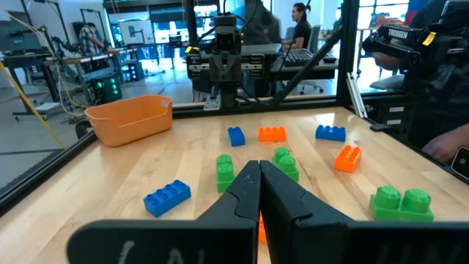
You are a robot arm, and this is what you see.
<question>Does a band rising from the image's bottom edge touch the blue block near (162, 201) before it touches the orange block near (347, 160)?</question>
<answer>Yes.</answer>
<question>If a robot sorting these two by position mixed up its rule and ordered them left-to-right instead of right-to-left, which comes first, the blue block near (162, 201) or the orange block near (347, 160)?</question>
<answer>The blue block.</answer>
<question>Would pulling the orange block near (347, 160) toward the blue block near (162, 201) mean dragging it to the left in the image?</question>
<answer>Yes.</answer>
